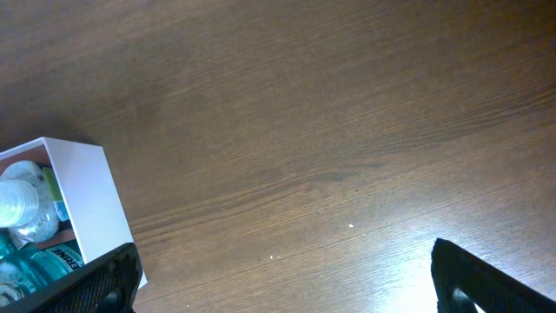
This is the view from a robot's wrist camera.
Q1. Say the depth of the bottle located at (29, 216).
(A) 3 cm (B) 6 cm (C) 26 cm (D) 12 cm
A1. C

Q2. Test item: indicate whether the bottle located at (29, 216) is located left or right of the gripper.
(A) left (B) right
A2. A

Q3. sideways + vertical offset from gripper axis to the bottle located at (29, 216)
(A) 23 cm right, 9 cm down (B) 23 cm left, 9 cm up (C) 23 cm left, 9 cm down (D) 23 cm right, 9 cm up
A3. C

